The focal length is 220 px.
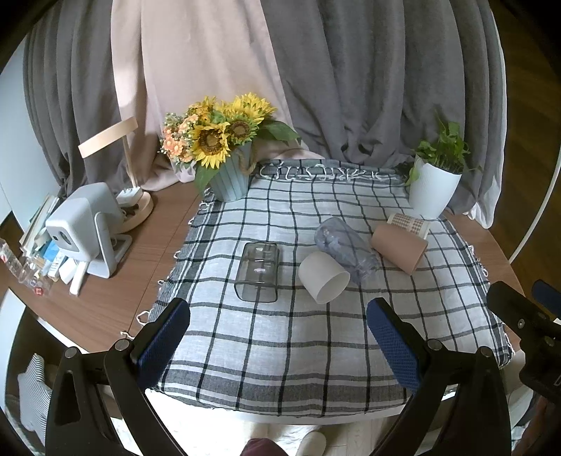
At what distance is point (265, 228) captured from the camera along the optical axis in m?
0.484

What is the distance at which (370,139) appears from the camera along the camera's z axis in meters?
0.538

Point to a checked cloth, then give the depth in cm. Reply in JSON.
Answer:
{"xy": [281, 337], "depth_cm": 30.4}

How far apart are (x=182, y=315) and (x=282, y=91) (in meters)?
0.652

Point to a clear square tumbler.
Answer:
(258, 272)

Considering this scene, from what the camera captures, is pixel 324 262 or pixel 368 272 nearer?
pixel 324 262

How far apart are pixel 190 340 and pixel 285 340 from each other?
0.151 m

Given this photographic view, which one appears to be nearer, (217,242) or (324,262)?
(324,262)

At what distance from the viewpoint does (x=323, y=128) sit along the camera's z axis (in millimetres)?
552

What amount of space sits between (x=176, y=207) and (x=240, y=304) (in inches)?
15.17

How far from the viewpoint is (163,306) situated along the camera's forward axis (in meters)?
0.345

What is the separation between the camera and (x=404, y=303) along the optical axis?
32.6cm

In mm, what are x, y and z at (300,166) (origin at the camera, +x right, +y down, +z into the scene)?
(68, -220, 634)

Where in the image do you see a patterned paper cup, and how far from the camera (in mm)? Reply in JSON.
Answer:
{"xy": [409, 221], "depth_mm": 400}

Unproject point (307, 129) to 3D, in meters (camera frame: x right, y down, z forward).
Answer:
(0.092, -0.341, 0.614)

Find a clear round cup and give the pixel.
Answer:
[345,249]

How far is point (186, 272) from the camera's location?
0.397 m

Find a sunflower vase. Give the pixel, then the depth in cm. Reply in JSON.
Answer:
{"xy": [228, 175], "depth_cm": 50.4}

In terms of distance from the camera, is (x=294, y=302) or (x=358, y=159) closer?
(x=294, y=302)

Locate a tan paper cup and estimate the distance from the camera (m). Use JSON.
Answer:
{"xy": [400, 248], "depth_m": 0.355}

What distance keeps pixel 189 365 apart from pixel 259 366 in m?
0.110

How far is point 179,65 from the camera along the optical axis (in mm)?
393

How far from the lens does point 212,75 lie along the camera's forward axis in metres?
0.450
